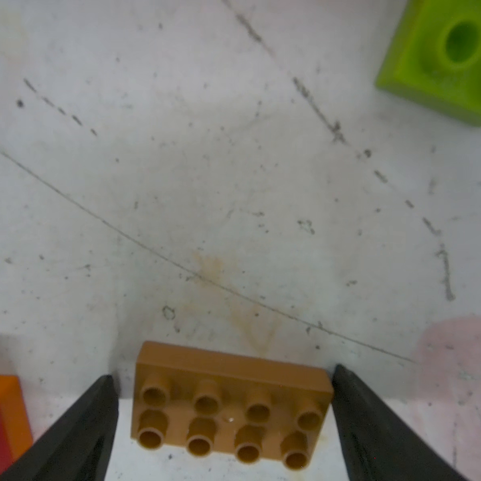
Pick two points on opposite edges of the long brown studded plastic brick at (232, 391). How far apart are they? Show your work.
Physical span ~ 3.5 cm
Edge pixels: (223, 452), (238, 355)
Span in pixels = sqrt((238 - 223)**2 + (452 - 355)**2) = 98 px
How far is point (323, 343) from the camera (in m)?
0.092
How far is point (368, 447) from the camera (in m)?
0.074
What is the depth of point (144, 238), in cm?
8.2
